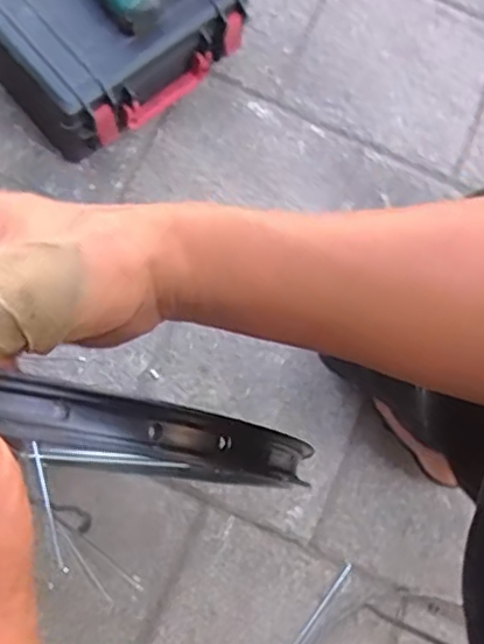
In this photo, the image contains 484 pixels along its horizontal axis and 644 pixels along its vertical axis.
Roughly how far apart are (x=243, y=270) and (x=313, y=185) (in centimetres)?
61.9

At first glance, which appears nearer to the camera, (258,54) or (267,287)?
(267,287)

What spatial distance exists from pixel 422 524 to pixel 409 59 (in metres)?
0.580

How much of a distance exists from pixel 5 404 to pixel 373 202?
27.74 inches

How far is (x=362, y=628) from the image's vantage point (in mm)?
751

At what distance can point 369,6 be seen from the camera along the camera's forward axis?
986 millimetres

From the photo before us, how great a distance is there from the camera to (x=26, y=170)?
33.70 inches

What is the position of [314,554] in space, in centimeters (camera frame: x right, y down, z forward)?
(7.7, 25.1, 76.5)

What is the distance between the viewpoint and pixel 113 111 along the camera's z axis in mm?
788

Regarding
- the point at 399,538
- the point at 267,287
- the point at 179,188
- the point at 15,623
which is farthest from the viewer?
the point at 179,188

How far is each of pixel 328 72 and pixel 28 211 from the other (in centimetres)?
72.7

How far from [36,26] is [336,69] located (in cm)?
37.2

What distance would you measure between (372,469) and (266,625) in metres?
0.204

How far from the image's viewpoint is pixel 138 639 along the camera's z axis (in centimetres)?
70.6

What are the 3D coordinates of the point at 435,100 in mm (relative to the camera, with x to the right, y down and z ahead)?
(240, -275, 955)

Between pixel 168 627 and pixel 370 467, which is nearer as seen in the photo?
pixel 168 627

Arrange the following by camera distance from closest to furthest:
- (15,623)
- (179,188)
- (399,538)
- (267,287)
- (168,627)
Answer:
(15,623) < (267,287) < (168,627) < (399,538) < (179,188)

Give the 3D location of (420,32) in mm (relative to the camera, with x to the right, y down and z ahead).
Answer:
(227, -371, 987)

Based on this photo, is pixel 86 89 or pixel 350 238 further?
pixel 86 89

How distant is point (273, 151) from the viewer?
89.8cm

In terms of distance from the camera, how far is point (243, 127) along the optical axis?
2.964 ft

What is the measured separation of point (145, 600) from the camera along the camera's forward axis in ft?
2.356

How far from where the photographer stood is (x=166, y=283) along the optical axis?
0.300 metres
